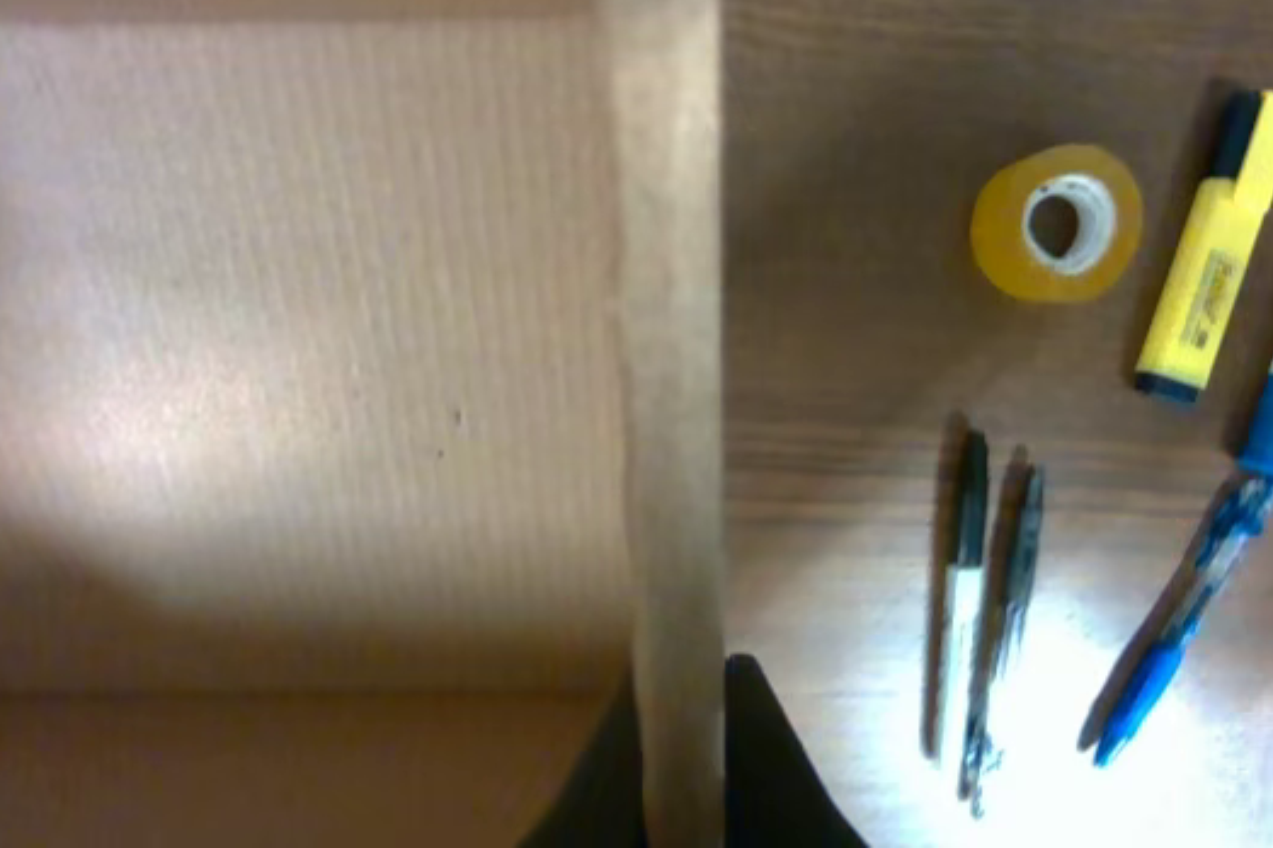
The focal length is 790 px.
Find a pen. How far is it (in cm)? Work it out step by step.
Position in the image: (1235, 524)
Endpoints: (1097, 752), (1264, 480)
Apparent size = √((1264 − 1097)² + (752 − 480)²) = 319 px
Actual size ≈ 12.9 cm
Distance = focal length × actual size ÷ apparent size = 790 × 12.9 ÷ 319 = 31.9 cm
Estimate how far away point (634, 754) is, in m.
0.07
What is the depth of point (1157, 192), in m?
0.30
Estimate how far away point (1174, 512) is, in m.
0.32
